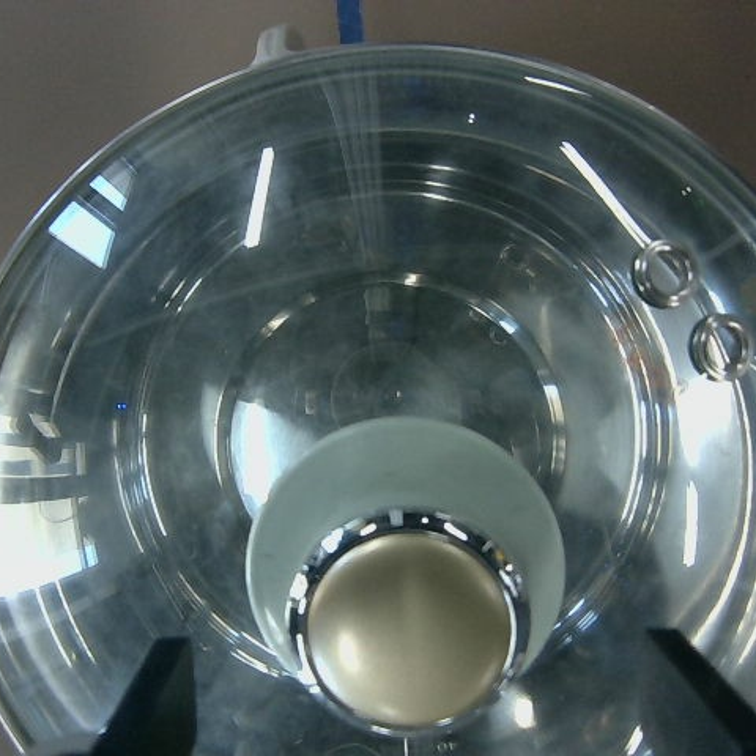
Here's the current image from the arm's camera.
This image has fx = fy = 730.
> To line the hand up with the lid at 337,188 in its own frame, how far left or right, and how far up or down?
0.018 meters left, 0.111 meters up
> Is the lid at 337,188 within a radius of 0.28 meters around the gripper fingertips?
yes
